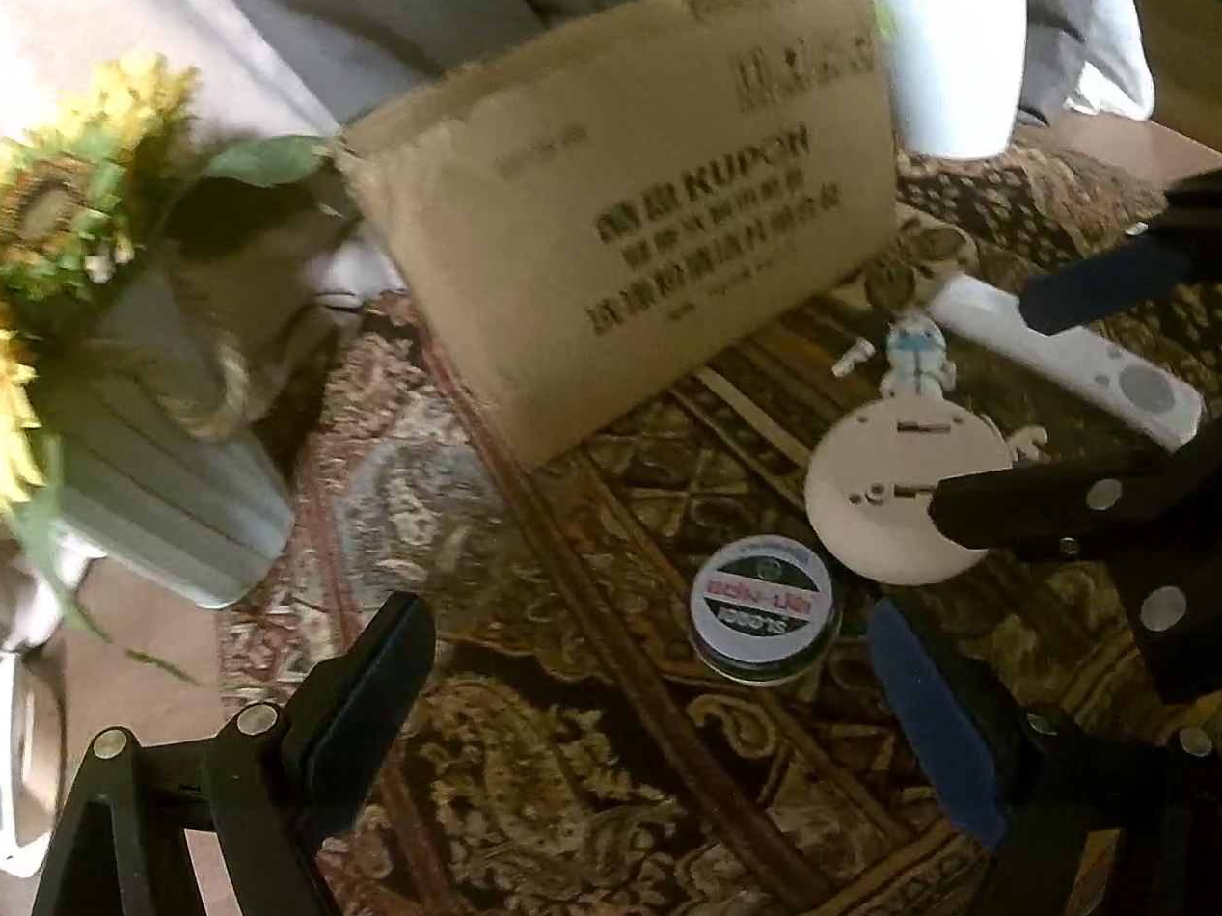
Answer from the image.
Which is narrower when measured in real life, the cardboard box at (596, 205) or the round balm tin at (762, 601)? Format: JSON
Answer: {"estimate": "round balm tin"}
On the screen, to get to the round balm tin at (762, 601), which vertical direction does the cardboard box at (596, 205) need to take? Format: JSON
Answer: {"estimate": "down"}
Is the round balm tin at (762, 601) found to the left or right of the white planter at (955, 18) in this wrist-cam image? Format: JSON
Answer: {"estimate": "left"}
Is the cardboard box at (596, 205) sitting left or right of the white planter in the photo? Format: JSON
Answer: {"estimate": "left"}
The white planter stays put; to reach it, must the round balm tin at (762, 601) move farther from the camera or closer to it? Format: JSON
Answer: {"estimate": "farther"}
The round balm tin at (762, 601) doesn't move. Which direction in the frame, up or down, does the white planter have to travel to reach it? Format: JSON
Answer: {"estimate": "down"}
